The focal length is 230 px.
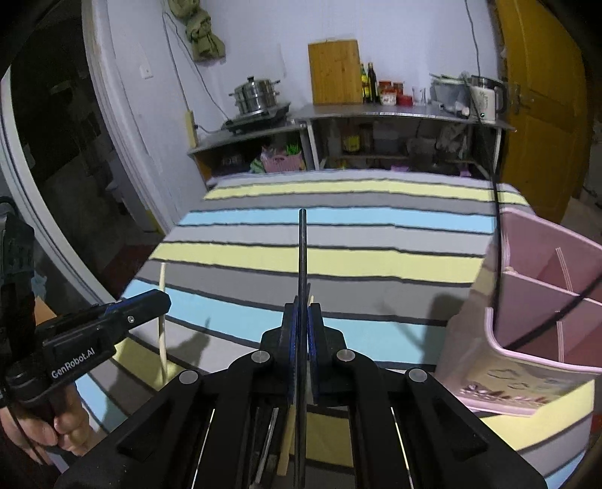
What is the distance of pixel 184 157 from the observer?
1.174 m

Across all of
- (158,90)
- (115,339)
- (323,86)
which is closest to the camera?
(115,339)

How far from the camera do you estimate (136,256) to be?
171.2cm

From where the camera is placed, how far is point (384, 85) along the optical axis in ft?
3.430

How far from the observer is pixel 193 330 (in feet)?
0.852

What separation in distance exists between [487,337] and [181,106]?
1.540 m

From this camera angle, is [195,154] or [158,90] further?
[195,154]

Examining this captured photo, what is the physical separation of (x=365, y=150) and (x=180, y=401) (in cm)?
150.1

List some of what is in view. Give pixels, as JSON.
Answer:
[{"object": "black chopstick", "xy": [301, 263]}]

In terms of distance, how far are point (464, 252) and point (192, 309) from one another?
38.0 cm

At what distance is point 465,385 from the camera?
0.120 m

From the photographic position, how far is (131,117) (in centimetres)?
78.6

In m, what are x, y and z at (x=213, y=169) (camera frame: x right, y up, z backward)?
(-0.564, 0.545, -1.382)

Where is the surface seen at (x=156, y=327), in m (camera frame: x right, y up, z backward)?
(-0.202, -0.107, -0.270)

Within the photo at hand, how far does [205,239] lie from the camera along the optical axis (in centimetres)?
39.7

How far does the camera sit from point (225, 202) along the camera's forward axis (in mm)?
490

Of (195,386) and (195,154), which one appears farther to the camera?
(195,154)

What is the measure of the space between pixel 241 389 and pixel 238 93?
1404 mm
